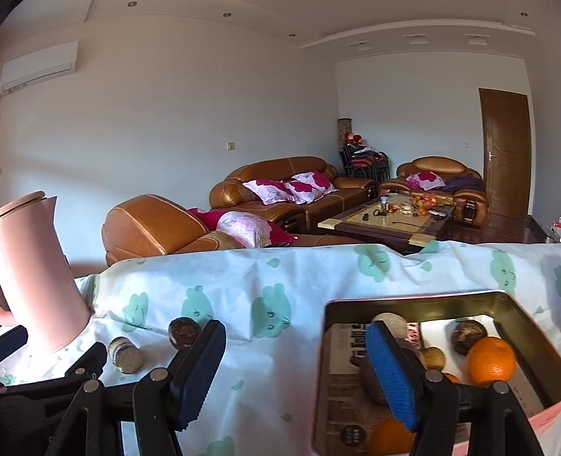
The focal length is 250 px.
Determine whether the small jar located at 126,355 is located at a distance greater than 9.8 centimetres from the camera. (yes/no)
Yes.
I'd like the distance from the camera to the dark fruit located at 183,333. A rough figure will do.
~23 centimetres.
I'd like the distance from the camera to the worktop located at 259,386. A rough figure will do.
~17 centimetres.
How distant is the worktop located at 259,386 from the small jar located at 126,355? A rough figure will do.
~14 centimetres.
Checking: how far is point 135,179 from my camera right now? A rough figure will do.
~201 centimetres.
